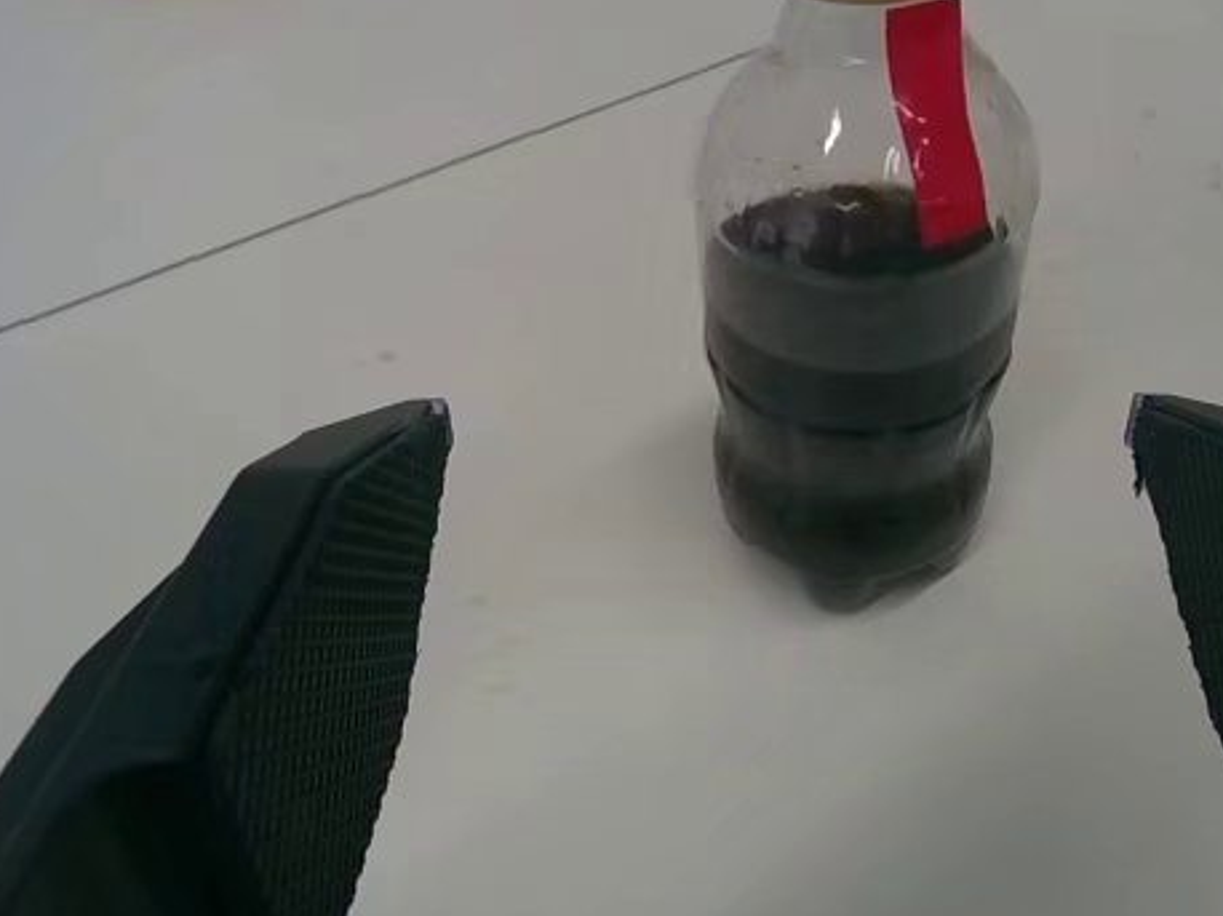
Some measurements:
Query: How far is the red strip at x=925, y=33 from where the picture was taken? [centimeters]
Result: 14.7 cm.
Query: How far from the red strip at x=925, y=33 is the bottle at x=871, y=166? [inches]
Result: 0.8 in.
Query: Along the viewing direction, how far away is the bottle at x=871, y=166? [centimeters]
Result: 15.7 cm.
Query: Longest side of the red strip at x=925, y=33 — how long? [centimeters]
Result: 3.6 cm.
